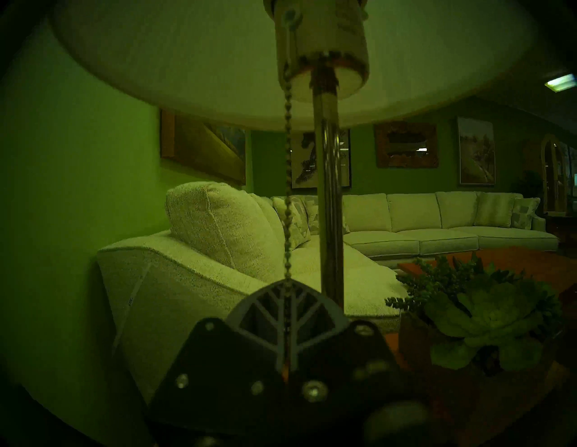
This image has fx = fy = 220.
### Who's farther from the camera here, the chrome pole near (328,203) or the point at (485,150)?
The point at (485,150)

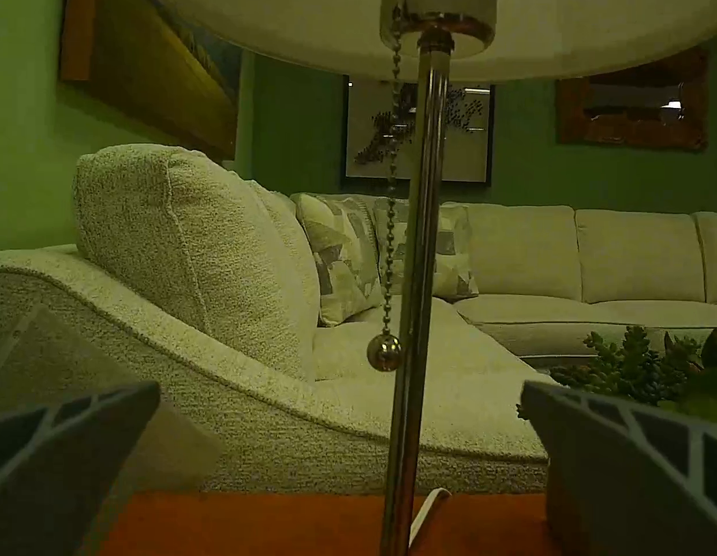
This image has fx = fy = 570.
### Who's farther from the camera here, the point at (491,218) or the slim chrome pole near (415,306)?
The point at (491,218)

